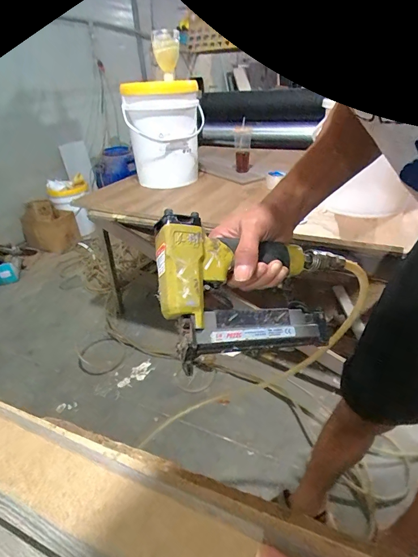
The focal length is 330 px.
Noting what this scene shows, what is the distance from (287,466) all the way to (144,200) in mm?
1050

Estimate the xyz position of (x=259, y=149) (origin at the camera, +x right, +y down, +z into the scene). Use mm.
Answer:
(268, -682, 1730)

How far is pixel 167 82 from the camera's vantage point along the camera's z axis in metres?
1.24

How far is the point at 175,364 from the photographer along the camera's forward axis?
1391 mm

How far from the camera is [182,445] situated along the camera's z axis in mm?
1160

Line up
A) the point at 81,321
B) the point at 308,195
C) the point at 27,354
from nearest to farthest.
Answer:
the point at 308,195, the point at 27,354, the point at 81,321

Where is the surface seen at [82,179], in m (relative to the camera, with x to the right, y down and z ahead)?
(-1.029, -0.807, 2.668)

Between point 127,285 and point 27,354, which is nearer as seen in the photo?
point 27,354

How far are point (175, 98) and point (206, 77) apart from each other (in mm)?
1327

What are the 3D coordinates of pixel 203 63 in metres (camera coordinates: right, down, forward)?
(-0.038, -1.507, 2.291)

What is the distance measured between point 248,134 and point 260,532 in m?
1.52

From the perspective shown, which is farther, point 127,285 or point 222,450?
point 127,285

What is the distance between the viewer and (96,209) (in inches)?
46.23

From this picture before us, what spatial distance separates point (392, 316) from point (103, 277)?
1773 mm

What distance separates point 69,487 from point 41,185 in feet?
8.48

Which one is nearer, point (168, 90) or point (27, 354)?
point (168, 90)

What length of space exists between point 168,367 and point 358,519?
0.81 m

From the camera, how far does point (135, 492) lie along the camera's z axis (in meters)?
0.17

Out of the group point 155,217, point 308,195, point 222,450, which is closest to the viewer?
point 308,195

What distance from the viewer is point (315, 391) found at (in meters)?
1.22

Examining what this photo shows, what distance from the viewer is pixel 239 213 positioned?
1143 millimetres

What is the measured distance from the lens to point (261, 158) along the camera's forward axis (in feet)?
5.69

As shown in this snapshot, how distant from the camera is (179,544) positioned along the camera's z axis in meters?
0.15
